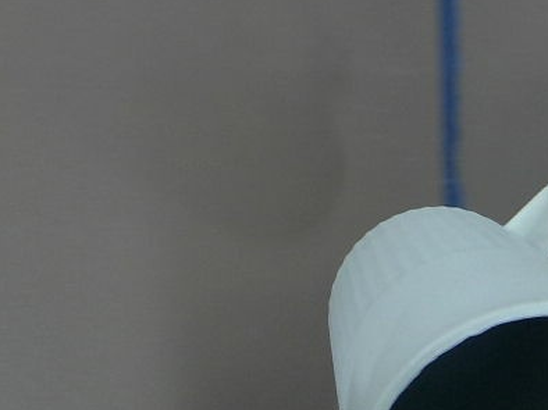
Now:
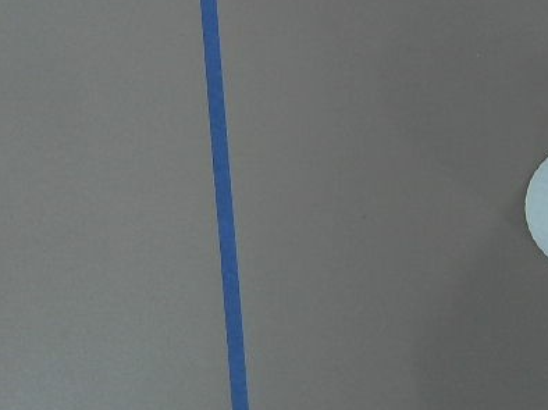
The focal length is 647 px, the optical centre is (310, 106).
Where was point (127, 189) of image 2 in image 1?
out of view
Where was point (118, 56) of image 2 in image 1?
out of view
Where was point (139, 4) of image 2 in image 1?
out of view
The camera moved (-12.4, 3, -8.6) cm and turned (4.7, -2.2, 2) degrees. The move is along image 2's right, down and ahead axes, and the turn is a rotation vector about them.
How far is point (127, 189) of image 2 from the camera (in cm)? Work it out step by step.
Match in image 1: out of view, so can't triangulate
Depth ≈ 39.7 cm
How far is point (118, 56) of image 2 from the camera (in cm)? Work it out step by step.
Match in image 1: out of view, so can't triangulate
Depth ≈ 40.0 cm
